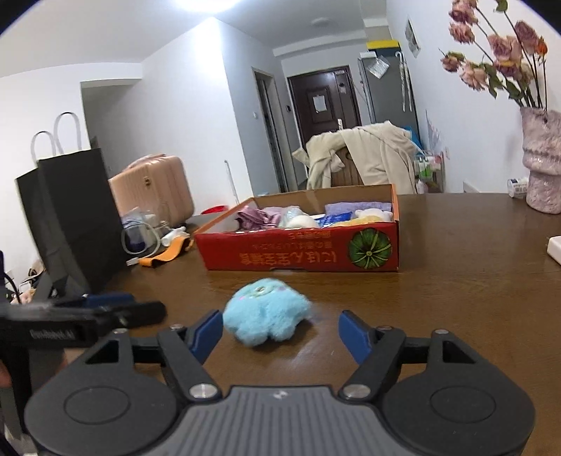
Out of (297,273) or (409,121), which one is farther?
(409,121)

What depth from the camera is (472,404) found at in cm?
4.2

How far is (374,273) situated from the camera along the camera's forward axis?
336 millimetres

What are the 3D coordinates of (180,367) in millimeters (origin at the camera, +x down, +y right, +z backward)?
(32, -29, -66)

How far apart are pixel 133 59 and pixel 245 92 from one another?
5.781ft

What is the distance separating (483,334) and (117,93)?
4.632m

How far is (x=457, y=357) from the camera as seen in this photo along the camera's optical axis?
0.068m

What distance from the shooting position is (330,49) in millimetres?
3537

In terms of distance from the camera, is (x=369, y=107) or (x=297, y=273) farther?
(x=369, y=107)

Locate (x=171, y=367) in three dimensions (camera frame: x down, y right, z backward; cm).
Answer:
(3.2, -3.1, -6.5)

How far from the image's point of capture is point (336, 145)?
1.126m

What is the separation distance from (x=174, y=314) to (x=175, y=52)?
356.8cm

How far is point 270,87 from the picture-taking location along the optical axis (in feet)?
12.005

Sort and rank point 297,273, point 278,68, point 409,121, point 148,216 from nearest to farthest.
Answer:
1. point 297,273
2. point 148,216
3. point 409,121
4. point 278,68

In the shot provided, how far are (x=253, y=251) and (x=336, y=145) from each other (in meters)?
0.934

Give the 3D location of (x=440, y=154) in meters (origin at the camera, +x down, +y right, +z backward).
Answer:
(-0.783, 1.251, -1.677)

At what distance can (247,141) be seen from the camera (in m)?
2.918

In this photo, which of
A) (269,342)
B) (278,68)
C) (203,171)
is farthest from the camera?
(278,68)

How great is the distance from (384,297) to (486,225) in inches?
11.83

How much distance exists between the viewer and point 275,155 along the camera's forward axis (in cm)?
374.4

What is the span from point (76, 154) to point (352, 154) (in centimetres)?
107.0

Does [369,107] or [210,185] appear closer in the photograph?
[369,107]

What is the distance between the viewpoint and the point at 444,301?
249 mm
